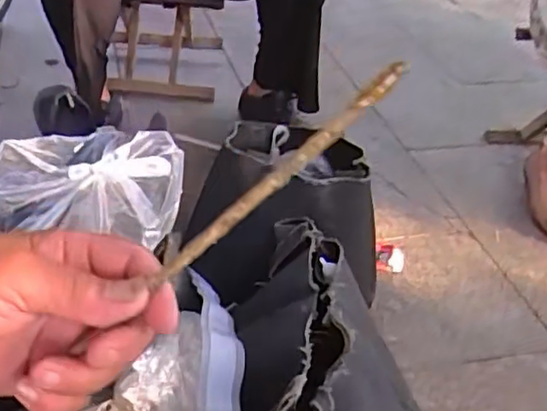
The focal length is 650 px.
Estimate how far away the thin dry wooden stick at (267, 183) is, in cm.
25.6
